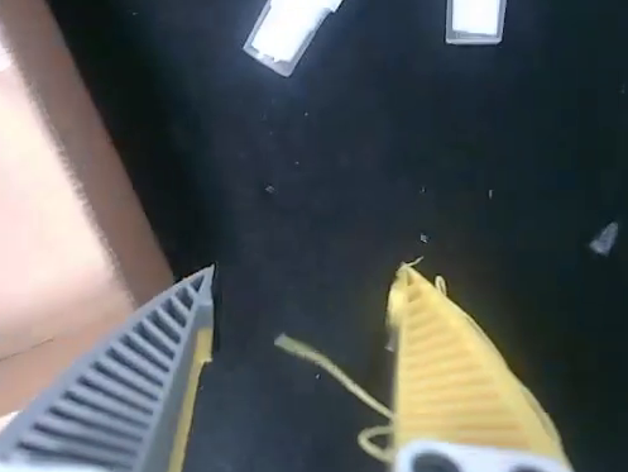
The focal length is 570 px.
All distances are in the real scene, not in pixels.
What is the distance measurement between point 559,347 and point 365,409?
77mm

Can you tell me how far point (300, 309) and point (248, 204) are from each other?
0.045m

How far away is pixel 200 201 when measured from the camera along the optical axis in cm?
21.2

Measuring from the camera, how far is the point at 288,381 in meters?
0.231

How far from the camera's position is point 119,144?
8.14 inches

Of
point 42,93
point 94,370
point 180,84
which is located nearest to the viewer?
point 94,370

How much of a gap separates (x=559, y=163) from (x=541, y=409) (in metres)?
0.095

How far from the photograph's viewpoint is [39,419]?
0.084 meters

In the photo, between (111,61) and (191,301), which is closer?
(191,301)

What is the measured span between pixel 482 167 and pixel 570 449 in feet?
0.388

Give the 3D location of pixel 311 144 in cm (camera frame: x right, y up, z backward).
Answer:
(-0.1, 3.3, -20.7)

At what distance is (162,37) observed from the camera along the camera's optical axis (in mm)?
197

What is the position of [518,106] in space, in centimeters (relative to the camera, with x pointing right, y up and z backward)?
(7.1, 4.5, -20.4)

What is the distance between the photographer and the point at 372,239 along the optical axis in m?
0.216

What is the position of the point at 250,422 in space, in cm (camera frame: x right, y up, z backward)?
(-2.6, -7.5, -23.5)

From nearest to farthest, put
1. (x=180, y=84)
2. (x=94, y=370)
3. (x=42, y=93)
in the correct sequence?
1. (x=94, y=370)
2. (x=42, y=93)
3. (x=180, y=84)

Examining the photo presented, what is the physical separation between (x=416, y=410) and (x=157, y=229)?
144 millimetres

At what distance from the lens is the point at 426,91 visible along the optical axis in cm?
20.2

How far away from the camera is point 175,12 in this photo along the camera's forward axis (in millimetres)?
195

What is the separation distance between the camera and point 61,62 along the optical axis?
184mm

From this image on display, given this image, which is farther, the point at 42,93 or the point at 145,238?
the point at 145,238

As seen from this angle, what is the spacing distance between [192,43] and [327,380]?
13.7 cm

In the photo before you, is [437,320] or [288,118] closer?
[437,320]
